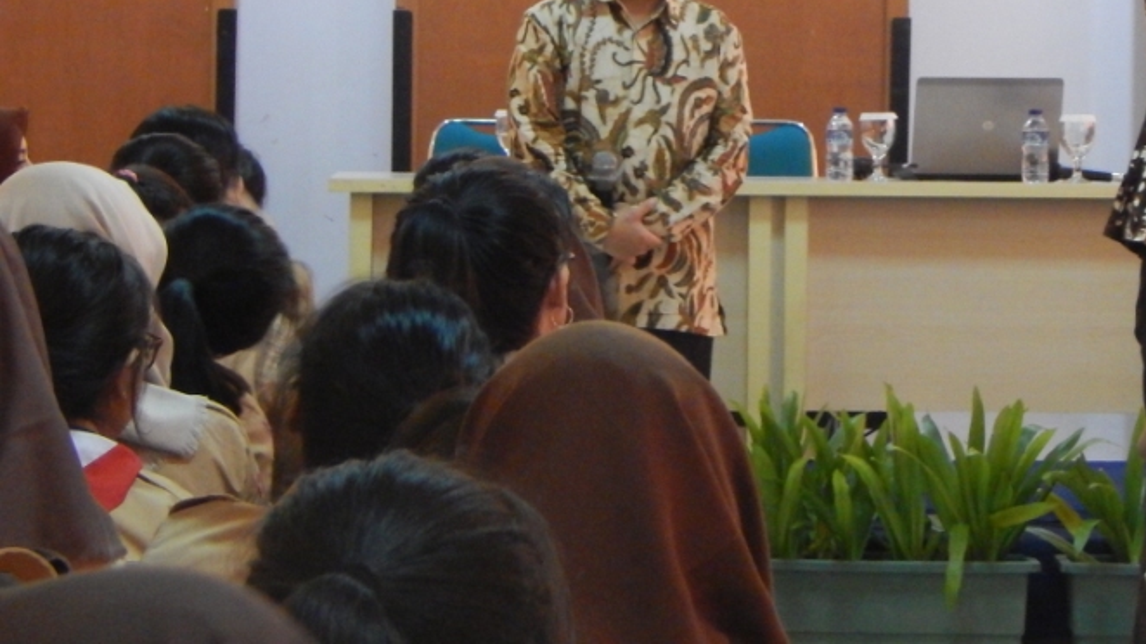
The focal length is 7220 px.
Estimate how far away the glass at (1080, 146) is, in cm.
1655.0
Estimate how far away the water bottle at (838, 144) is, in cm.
1650.0
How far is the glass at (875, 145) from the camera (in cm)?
1655.0
